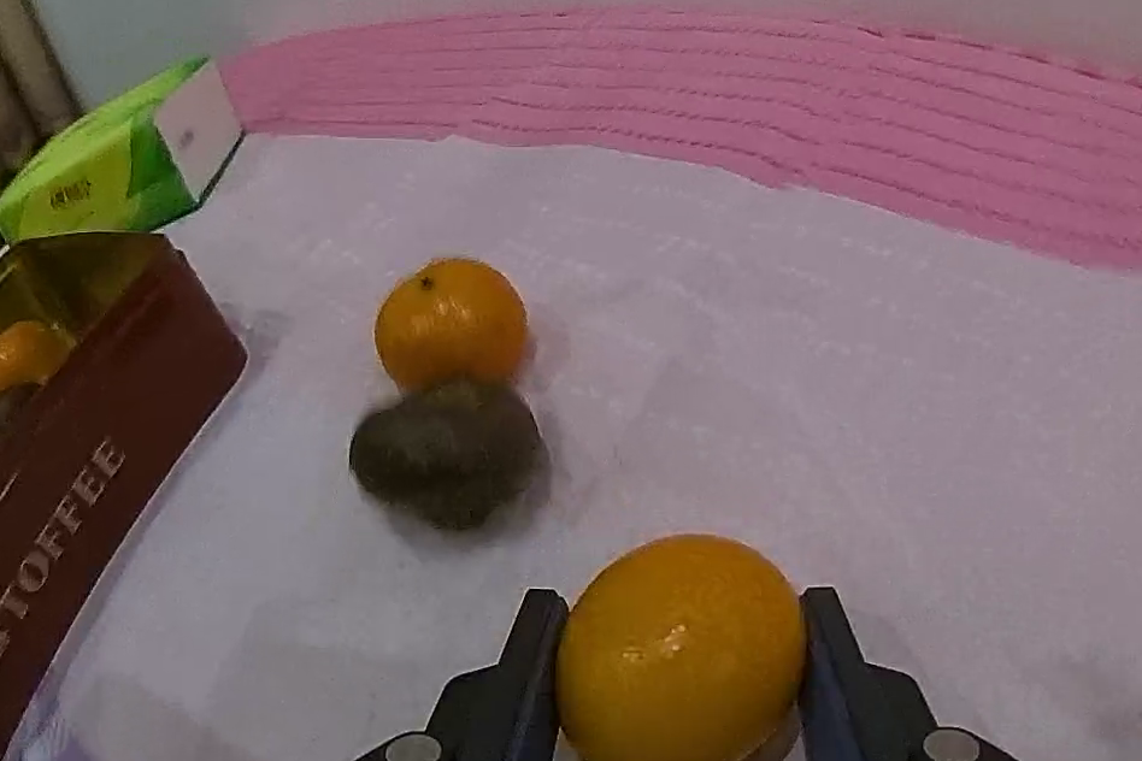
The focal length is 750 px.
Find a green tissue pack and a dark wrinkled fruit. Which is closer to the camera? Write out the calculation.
Green tissue pack: pixel (131, 165), depth ~ 27.0 cm
Dark wrinkled fruit: pixel (459, 447), depth ~ 13.6 cm
Compare the depths: 13.6 < 27.0
Closer to the camera: dark wrinkled fruit
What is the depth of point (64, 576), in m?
0.148
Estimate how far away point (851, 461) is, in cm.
15.2
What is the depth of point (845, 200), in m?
0.212
